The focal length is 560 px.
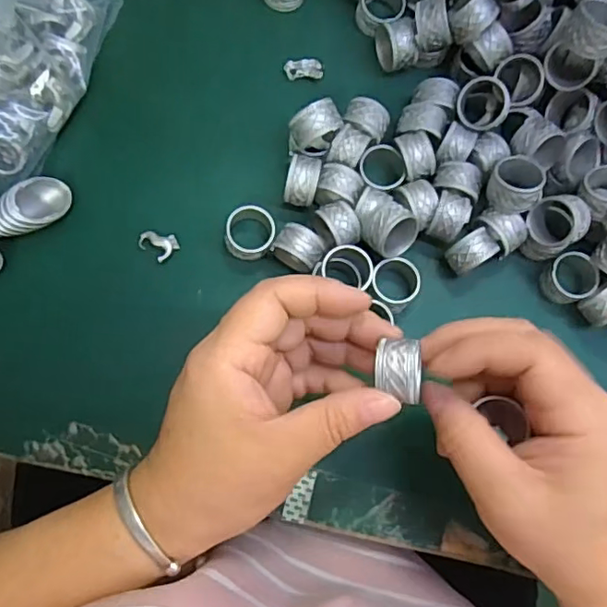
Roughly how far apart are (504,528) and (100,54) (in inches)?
13.20

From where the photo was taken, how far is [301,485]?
30.5cm

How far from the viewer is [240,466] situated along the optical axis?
0.212m

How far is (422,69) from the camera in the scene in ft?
1.161

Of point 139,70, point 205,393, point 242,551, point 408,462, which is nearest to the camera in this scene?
point 205,393

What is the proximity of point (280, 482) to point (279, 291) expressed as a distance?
0.075 meters

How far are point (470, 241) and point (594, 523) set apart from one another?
155 millimetres

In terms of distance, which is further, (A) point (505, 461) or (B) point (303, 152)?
(B) point (303, 152)

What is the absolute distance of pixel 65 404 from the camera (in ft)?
1.003

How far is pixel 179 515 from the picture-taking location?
211 millimetres

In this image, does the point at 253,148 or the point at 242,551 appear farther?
the point at 253,148

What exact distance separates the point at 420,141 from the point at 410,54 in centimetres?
5.8

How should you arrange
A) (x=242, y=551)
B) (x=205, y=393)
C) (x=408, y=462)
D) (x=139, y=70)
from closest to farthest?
1. (x=205, y=393)
2. (x=242, y=551)
3. (x=408, y=462)
4. (x=139, y=70)

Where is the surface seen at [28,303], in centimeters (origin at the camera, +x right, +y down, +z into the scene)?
(-15.4, 0.0, 31.2)

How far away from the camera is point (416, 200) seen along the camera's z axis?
315mm

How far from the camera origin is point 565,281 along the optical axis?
345mm

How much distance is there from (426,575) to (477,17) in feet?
1.020

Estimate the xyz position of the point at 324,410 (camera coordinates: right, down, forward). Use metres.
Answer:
(0.008, 0.043, 0.224)

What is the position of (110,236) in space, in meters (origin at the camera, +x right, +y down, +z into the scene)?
(-0.110, -0.038, 0.320)

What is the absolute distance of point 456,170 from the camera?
32.3 cm

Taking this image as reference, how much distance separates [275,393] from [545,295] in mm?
182

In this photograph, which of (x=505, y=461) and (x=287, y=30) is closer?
(x=505, y=461)

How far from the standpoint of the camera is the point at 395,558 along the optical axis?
32.3 cm
